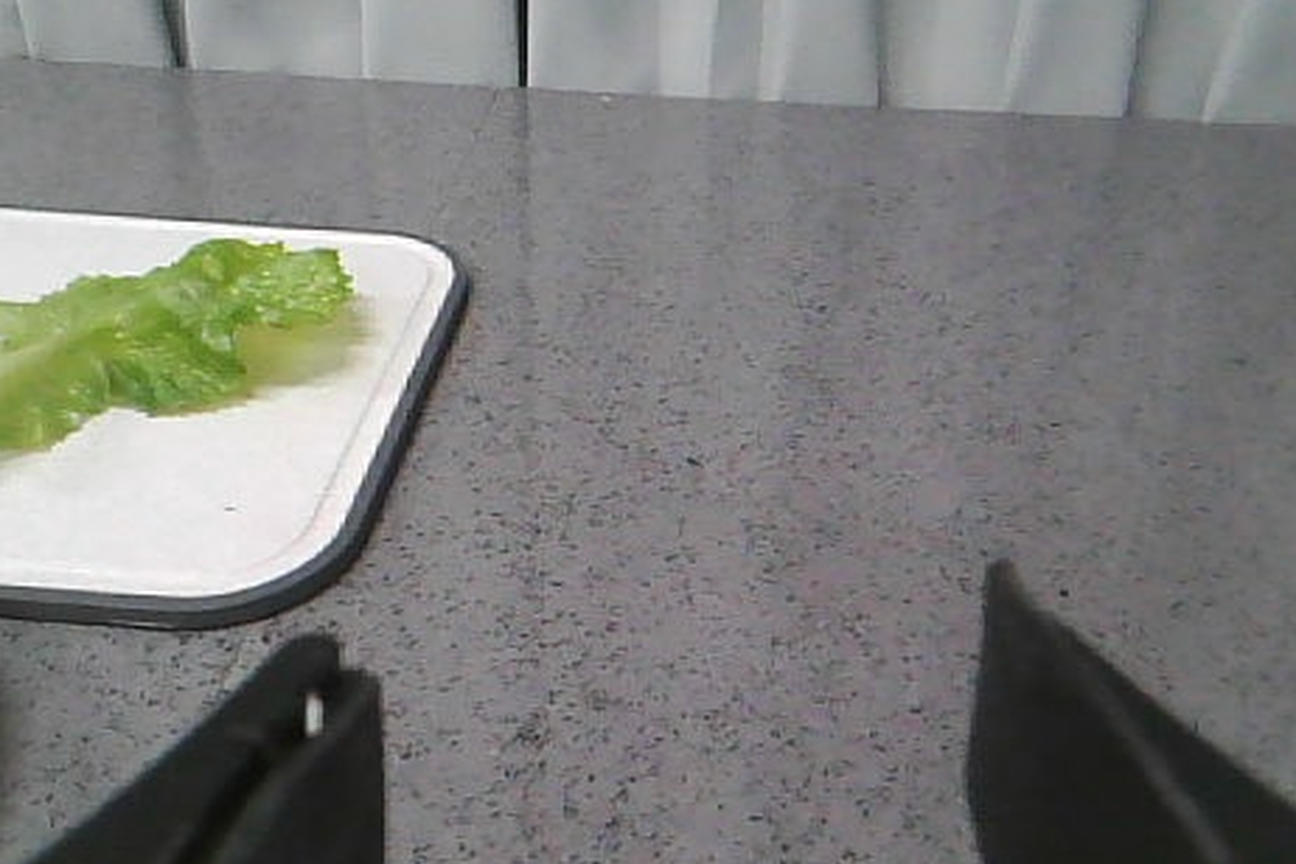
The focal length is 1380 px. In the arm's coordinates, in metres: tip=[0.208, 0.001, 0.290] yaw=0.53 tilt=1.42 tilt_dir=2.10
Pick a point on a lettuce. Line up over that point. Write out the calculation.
Lettuce: pixel (130, 346)
Where the gripper would land: below the picture
Error right in the picture: about -0.186 m
Error up in the picture: about 0.341 m
Picture right, in the arm's axes = (cos(yaw), sin(yaw)) = (cos(0.53), sin(0.53)) = (0.863, 0.506)
Picture up, in the arm's axes = (-sin(yaw), cos(yaw)) = (-0.506, 0.863)
Move = error right * picture right + error up * picture up = -0.186 * (0.863, 0.506) + 0.341 * (-0.506, 0.863) = (-0.333, 0.200) m
New position = tip + move = (0.208, 0.001) + (-0.333, 0.200) = (-0.125, 0.201) m
Length of the move = sqrt((-0.333)^2 + 0.200^2) = 0.388 m
Lined up before the move (within 0.02 m)? 0.388 >= 0.02, so no
